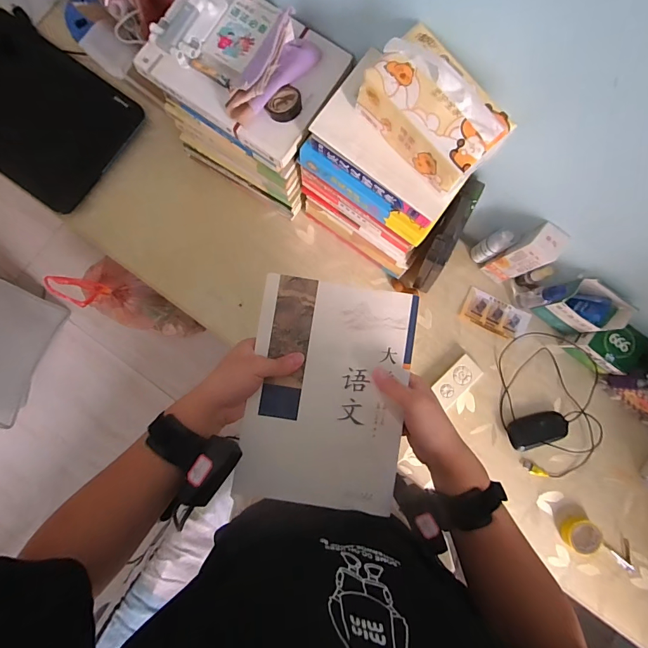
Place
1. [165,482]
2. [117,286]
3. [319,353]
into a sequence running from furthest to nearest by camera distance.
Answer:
[117,286], [319,353], [165,482]

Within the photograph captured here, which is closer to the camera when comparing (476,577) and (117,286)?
(476,577)

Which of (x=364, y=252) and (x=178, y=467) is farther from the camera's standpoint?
(x=364, y=252)

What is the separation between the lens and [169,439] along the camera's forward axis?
0.380 meters

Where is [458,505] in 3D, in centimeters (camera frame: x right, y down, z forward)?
(14.1, 19.1, 40.2)

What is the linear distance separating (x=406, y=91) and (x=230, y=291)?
44.1 cm

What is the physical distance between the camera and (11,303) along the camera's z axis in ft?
3.826

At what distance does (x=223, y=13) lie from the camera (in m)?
0.507

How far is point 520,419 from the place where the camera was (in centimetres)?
69.8

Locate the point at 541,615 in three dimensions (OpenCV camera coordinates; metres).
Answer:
(0.211, 0.282, 0.368)

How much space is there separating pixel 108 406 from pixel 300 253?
100.7cm

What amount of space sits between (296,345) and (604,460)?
0.643m

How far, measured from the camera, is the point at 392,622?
10.89 inches

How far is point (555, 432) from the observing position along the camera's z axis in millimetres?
693

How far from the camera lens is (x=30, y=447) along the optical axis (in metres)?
1.223

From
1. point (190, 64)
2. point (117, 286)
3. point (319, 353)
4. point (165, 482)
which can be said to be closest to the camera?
point (165, 482)

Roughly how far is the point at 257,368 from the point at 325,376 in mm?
81

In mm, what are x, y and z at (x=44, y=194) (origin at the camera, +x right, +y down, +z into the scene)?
(-511, -237, 696)

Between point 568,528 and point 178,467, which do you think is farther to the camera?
point 568,528

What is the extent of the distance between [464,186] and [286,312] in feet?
1.033

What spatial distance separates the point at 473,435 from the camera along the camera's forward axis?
70.5 centimetres

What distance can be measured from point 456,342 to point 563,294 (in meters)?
0.190

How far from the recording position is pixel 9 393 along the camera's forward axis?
1208 millimetres
